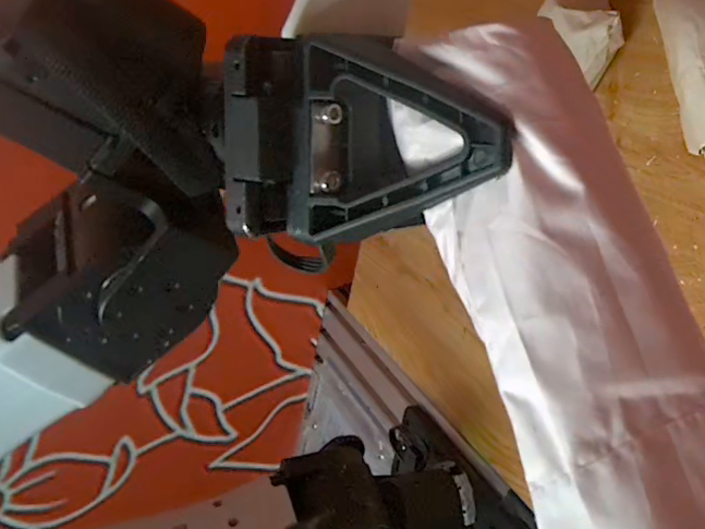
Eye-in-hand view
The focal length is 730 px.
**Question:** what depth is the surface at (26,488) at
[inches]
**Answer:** 33

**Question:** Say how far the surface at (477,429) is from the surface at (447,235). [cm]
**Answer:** 41

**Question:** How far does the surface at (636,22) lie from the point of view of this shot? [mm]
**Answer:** 453

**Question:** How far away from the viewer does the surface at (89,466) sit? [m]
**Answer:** 0.86

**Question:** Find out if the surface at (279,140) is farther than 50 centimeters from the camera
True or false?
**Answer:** false

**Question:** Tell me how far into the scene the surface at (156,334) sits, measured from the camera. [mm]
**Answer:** 358

